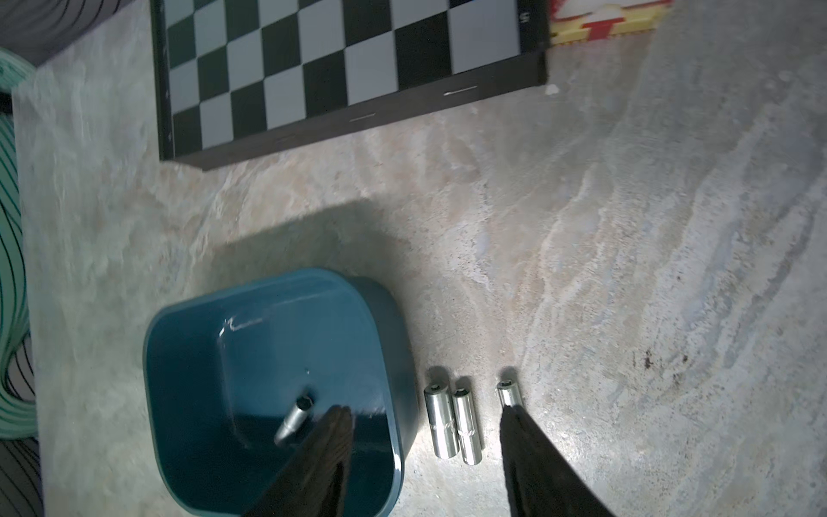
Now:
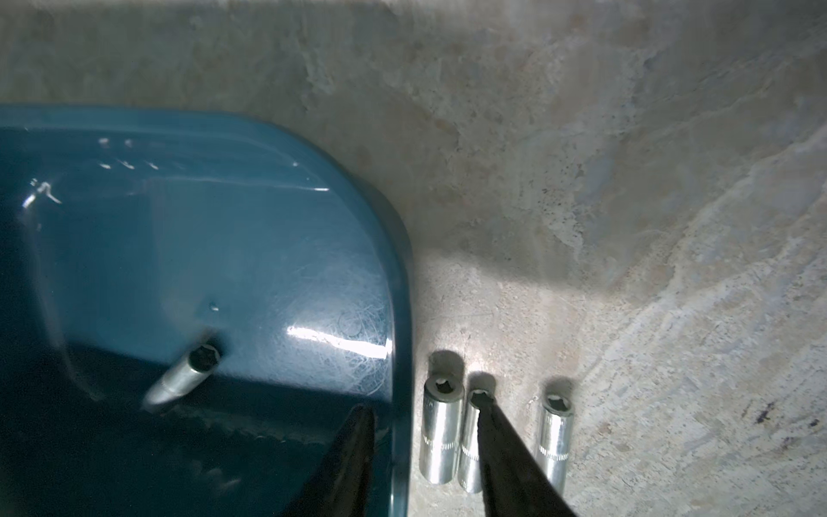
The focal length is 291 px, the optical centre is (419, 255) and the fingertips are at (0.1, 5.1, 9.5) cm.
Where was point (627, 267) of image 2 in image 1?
[517, 286]
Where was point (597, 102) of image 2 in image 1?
[469, 208]
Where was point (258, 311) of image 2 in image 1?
[329, 368]
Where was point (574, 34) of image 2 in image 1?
[448, 184]
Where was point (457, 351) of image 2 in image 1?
[442, 365]
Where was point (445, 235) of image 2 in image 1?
[416, 295]
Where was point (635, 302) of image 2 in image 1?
[530, 305]
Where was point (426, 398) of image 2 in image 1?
[426, 397]
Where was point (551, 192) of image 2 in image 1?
[462, 257]
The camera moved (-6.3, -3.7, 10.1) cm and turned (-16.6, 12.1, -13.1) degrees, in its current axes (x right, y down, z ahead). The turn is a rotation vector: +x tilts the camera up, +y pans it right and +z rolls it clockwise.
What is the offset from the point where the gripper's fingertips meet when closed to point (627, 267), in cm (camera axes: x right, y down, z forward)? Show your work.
Same point in image 1: (517, 286)
Lens distortion: small
With the camera's turn undone = (517, 286) rotated by (16.6, -12.1, 13.1) degrees = (453, 216)
Disparity in x = 453 - 627 = -174 px
Pixels from centre = 453 - 419 = 34 px
Depth = (focal length * move right - pixels from centre * move ahead) / disparity = (291 * (-6.3) - 34 * 10.1) / (-174) = (-1833.3 - 343.4) / (-174) = -2176.7 / (-174) = 12.5 cm
Right of the camera = (x - centre x) * depth / focal length = (627 - 419) * 12.5 / 291 = 8.9 cm
Down from the camera = (y - centre y) * depth / focal length = (267 - 255) * 12.5 / 291 = 0.5 cm
Offset = (right, down, depth) - fingertips = (8.9, 0.5, 12.5) - (0.1, 5.1, 9.5) = (8.8, -4.6, 3.0) cm
Between the fingers? no
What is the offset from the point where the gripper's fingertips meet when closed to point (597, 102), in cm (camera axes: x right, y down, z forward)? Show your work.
Same point in image 1: (469, 208)
Lens distortion: small
With the camera's turn undone = (469, 208) rotated by (16.6, -12.1, 13.1) degrees = (429, 124)
Disparity in x = 429 - 597 = -168 px
Pixels from centre = 429 - 419 = 10 px
Depth = (focal length * move right - pixels from centre * move ahead) / disparity = (291 * (-6.3) - 10 * 10.1) / (-168) = (-1833.3 - 101) / (-168) = -1934.3 / (-168) = 11.5 cm
Right of the camera ~ 7.0 cm
Down from the camera ~ -5.6 cm
Offset = (right, down, depth) - fingertips = (7.0, -5.6, 11.5) - (0.1, 5.1, 9.5) = (6.9, -10.7, 2.0) cm
Between the fingers? no
